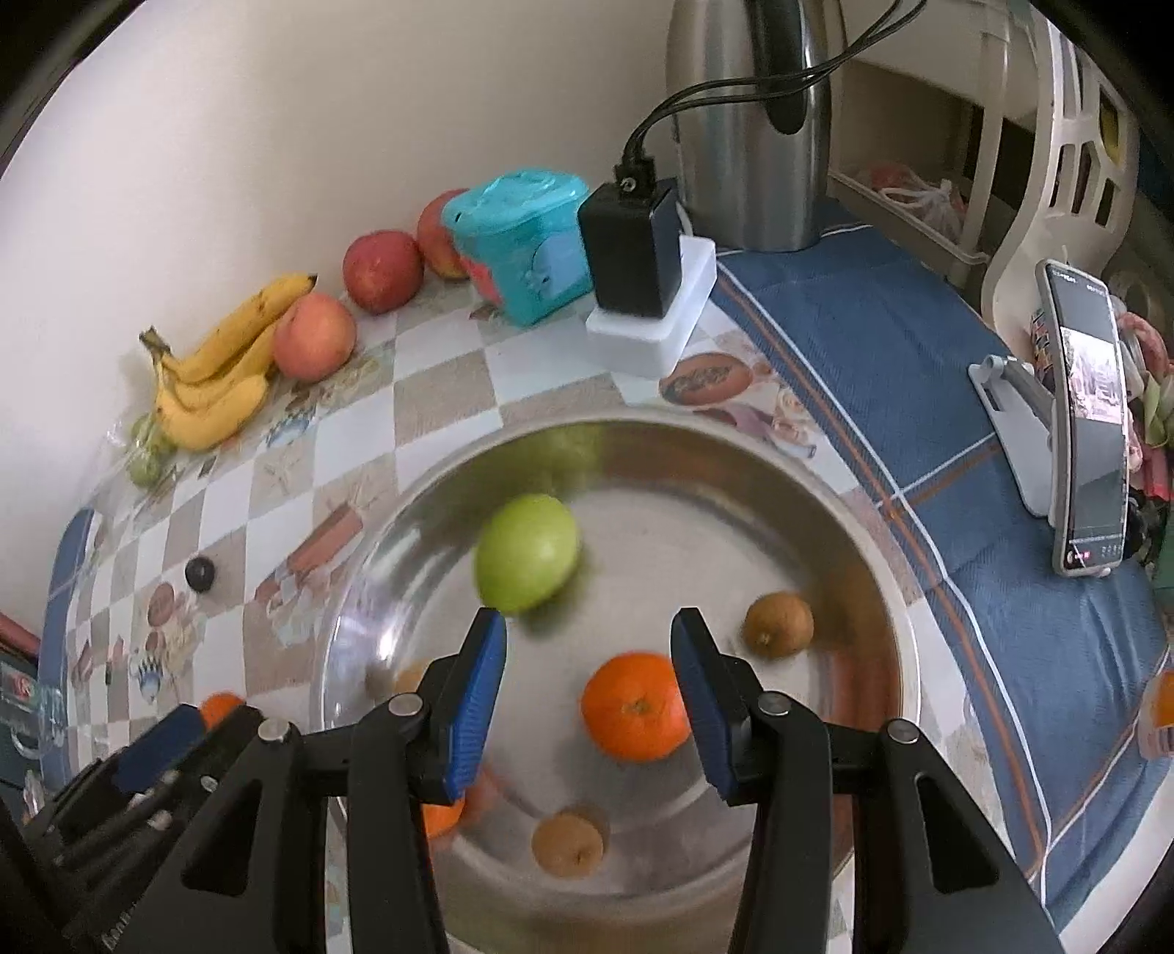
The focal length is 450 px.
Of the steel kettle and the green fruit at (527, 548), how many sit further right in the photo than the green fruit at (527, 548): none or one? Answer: one
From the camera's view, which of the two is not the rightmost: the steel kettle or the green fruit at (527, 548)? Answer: the green fruit
